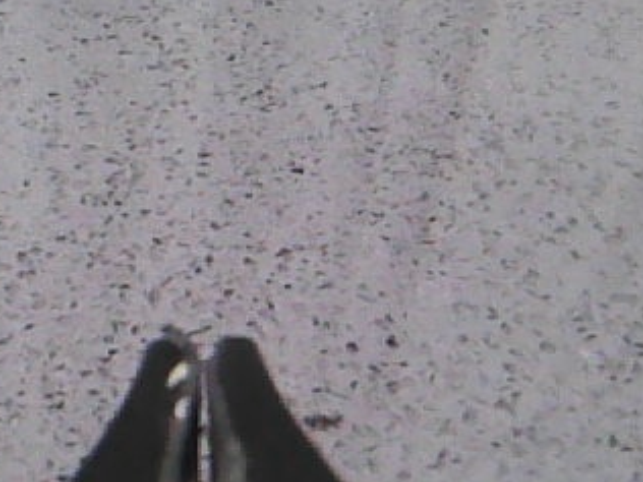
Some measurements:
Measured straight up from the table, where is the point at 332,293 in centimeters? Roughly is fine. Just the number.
0
